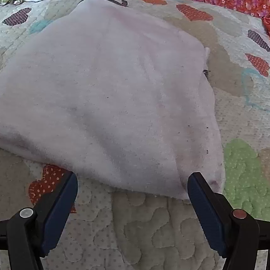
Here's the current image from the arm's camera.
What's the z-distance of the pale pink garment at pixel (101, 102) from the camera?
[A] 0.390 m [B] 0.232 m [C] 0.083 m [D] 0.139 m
[D]
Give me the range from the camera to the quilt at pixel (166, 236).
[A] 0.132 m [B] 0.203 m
[A]
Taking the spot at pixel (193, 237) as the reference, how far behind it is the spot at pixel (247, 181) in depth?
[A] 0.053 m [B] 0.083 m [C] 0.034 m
[C]
